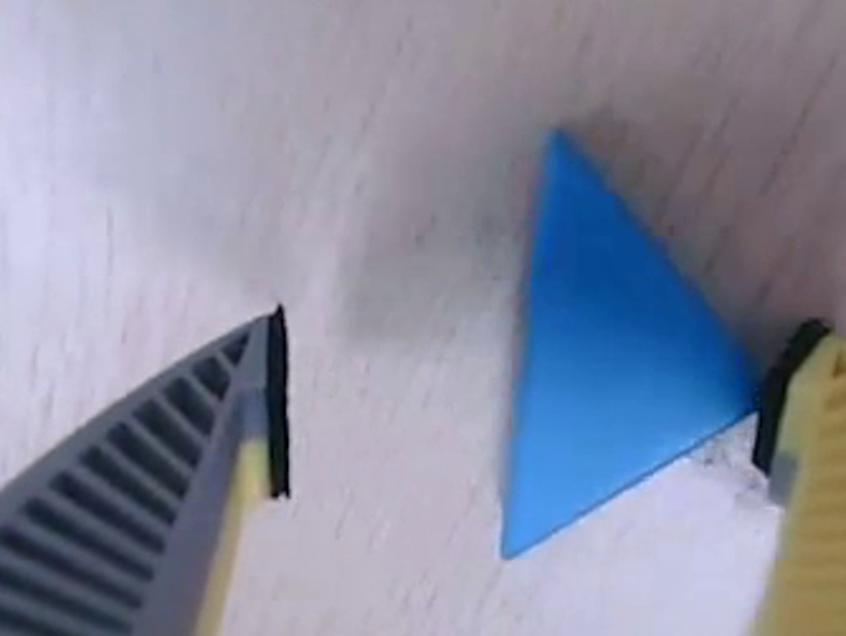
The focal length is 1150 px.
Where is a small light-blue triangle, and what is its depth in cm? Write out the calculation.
Location: (631, 373)
Opposite edges: (526, 343), (752, 370)
Size in pixels = √((752 - 526)² + (370 - 343)²) = 228 px
True size ≈ 2.3 cm
Distance from the camera = focal length · true size / size in pixels = 1150 · 2.3 / 228 = 11.6 cm
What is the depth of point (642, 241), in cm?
11.2
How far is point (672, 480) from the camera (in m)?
0.12
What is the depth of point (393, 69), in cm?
11.2
